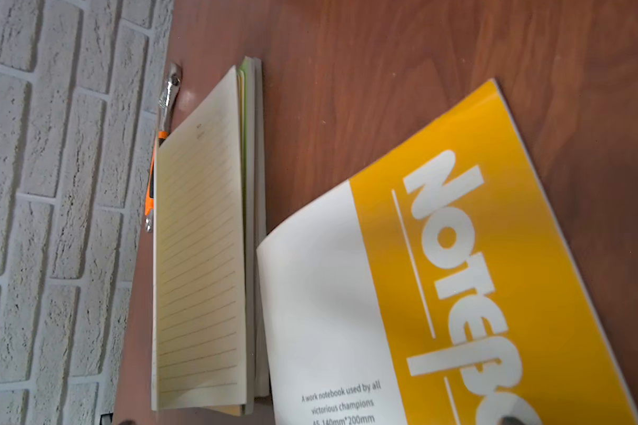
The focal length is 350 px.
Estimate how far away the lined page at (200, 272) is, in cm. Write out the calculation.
Real size ~ 19.8 cm
Edges: (200, 105), (200, 406)
Size in the image = 406 - 105 = 301 px
Depth = focal length * real size / size in the image = 350 * 19.8 / 301 = 23.0 cm
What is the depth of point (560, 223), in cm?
9.3
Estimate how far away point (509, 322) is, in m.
0.100
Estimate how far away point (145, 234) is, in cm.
49.4
